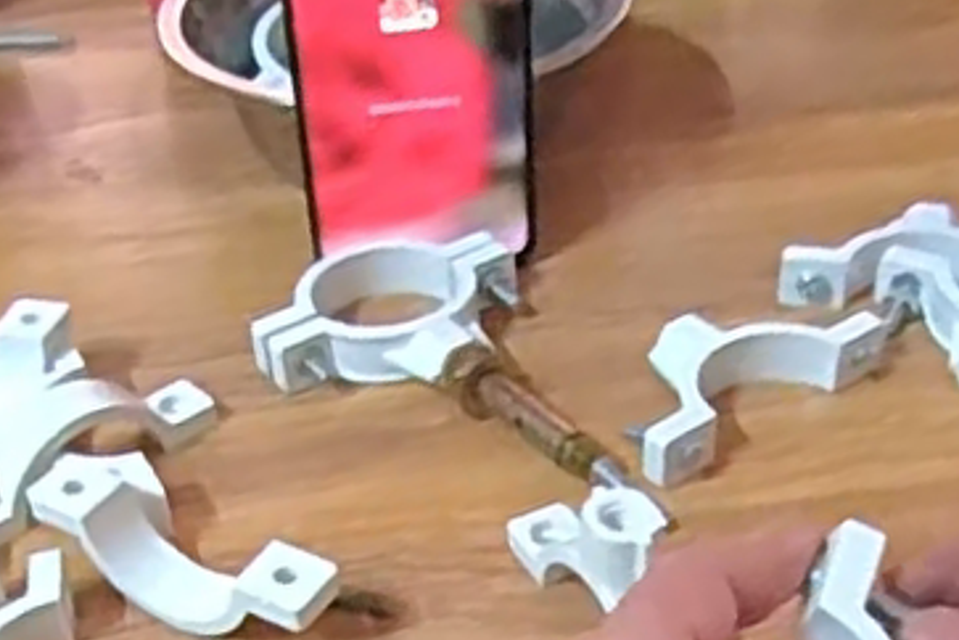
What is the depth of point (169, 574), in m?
0.378
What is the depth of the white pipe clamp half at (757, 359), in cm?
43.7
